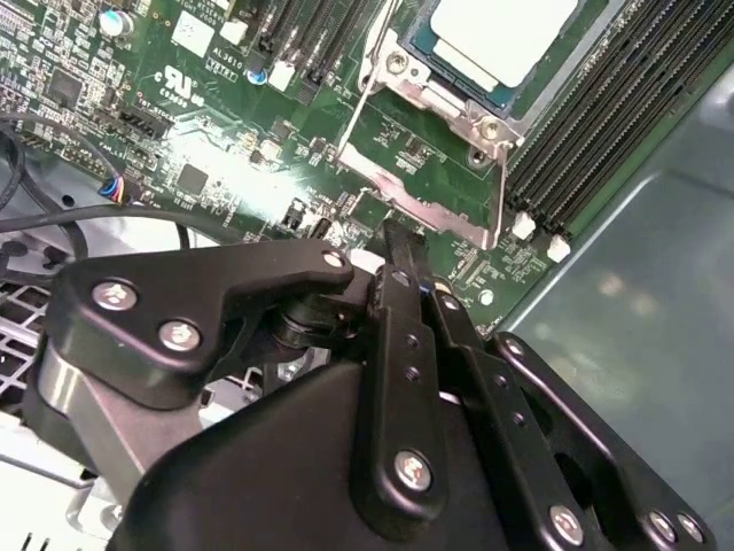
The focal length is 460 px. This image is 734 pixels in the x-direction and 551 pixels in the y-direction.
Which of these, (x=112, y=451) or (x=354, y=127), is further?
(x=354, y=127)

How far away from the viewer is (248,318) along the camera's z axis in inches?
3.81

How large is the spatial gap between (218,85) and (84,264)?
5.40 inches

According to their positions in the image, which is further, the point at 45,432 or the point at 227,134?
the point at 227,134

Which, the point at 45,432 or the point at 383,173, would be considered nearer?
the point at 45,432

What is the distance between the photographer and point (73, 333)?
64mm

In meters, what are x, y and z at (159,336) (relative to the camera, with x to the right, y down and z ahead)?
(-0.030, 0.009, 0.066)

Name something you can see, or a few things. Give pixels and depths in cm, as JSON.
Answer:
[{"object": "socket bracket", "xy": [427, 207], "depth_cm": 20.9}, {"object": "cpu", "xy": [505, 35], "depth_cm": 17.0}]

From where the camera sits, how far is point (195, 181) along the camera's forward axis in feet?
0.664

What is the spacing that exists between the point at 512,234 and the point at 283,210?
0.355ft

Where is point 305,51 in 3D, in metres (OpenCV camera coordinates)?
(-0.023, -0.087, 0.176)

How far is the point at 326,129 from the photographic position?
0.634 ft

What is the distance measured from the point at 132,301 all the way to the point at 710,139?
8.34 inches

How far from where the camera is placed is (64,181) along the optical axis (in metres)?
0.214

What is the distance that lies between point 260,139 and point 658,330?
0.171 metres

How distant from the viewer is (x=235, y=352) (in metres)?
0.098

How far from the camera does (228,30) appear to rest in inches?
6.22

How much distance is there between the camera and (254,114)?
0.624 feet
